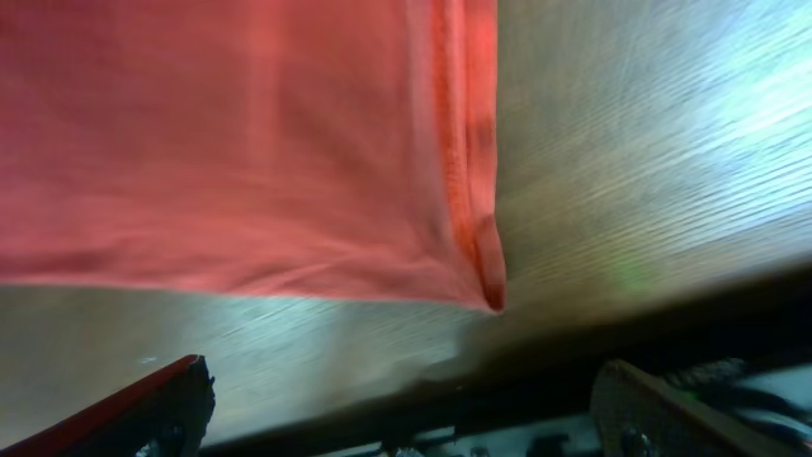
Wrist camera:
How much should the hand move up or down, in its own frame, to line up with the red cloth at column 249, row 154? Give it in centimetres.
up: 3.2 centimetres
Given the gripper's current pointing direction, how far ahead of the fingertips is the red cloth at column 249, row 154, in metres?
0.078 metres
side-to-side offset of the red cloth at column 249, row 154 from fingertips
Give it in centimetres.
left: 5.7 centimetres
